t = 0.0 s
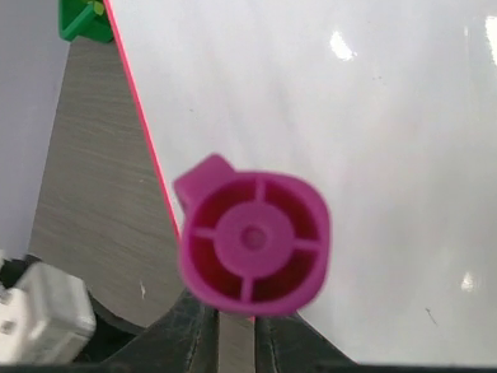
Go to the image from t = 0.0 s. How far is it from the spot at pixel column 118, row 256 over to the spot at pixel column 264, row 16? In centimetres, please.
About 42.7 centimeters, straight-line.
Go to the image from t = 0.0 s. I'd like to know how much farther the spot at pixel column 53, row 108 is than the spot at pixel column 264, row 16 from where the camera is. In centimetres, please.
54.8 centimeters, approximately.
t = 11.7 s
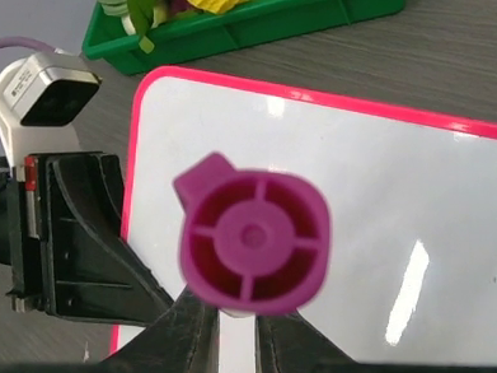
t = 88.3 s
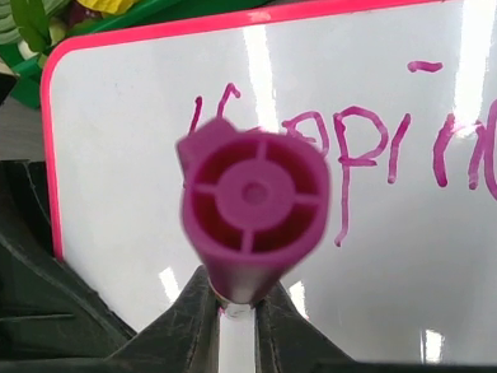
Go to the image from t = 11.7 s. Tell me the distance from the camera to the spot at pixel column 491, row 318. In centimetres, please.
About 20.1 centimeters.
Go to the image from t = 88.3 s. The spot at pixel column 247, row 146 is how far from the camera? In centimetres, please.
Looks like 5.1 centimeters.
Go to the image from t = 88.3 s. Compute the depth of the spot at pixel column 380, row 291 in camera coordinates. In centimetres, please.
Roughly 17.6 centimeters from the viewpoint.
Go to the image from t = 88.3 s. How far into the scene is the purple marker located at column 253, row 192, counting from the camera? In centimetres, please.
I'd estimate 5.1 centimeters.
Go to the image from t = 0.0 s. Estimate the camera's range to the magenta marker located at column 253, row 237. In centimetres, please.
The camera is 7.0 centimeters from the magenta marker located at column 253, row 237.
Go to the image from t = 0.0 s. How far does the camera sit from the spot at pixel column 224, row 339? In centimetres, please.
Its depth is about 45.1 centimeters.
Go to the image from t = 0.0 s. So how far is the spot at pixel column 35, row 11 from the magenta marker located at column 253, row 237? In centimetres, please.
Just about 82.4 centimeters.
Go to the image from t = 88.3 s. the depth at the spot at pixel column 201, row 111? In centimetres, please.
Close to 20.6 centimeters.
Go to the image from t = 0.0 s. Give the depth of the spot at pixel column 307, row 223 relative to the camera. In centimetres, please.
7.1 centimeters, roughly.
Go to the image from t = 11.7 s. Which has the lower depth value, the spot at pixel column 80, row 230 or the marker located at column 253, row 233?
Should be the marker located at column 253, row 233.
